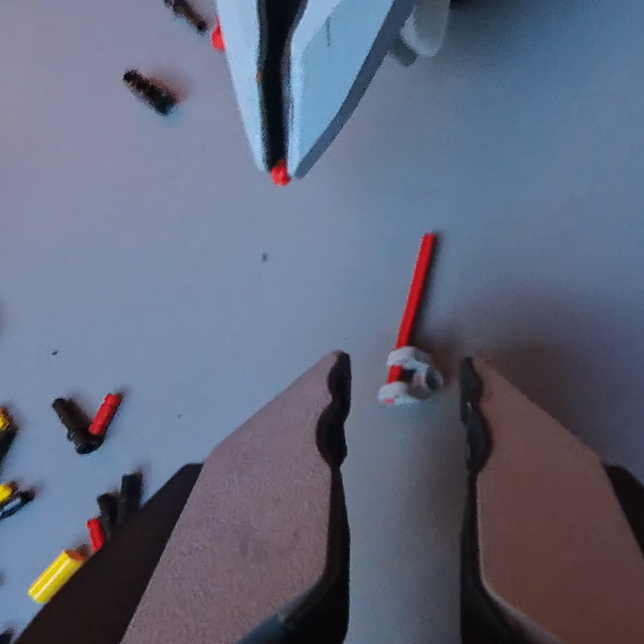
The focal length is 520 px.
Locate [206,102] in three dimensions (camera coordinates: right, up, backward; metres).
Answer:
(-0.044, 0.087, -0.248)

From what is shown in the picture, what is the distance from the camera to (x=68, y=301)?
0.22m

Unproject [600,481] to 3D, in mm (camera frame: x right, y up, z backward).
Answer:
(48, -28, -80)

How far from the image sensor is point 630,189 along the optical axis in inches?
7.02

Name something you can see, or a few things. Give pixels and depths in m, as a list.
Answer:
- thin red axle [415, 299]: 0.178 m
- small grey connector [408, 379]: 0.169 m
- grey table [627, 224]: 0.173 m
- red pin [279, 173]: 0.143 m

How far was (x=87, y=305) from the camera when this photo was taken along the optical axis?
8.70 inches

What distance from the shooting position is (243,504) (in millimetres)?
84

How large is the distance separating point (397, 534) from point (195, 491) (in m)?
0.09

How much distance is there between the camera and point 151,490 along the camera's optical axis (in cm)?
18.2

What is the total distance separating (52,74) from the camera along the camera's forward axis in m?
0.28

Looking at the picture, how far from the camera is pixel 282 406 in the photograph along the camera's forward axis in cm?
11.1

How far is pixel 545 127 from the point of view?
19.8cm
